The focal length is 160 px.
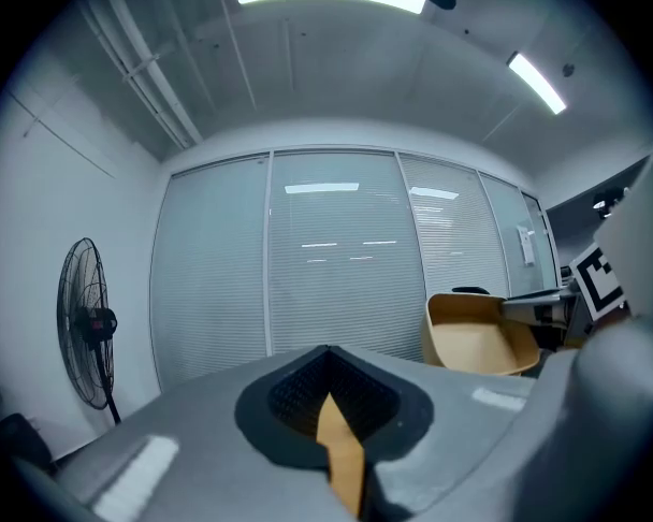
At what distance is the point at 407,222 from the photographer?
1.090m

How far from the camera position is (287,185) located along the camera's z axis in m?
1.113

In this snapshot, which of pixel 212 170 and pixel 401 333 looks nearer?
pixel 401 333

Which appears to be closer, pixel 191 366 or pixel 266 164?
pixel 191 366

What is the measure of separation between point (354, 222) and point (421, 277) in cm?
59.0

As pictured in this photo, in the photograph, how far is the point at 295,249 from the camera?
101.6cm

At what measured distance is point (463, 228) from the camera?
1116 millimetres

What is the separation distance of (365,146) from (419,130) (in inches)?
30.70

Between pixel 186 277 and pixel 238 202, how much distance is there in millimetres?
665

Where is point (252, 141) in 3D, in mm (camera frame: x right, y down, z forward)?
(-650, -1073, 1192)

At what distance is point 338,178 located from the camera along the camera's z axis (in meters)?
1.142

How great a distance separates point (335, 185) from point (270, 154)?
0.621 meters

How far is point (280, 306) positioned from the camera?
0.939 m

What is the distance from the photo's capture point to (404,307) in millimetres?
966

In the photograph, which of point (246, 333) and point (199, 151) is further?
point (199, 151)

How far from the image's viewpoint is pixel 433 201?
1146 millimetres

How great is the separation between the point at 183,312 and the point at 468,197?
256.3 cm

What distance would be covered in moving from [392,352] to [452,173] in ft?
5.538

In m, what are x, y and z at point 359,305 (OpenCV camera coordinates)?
(0.201, 0.273, 0.960)

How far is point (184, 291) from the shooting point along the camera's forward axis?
919 mm

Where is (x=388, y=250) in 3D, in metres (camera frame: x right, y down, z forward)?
(0.410, -0.070, 1.040)
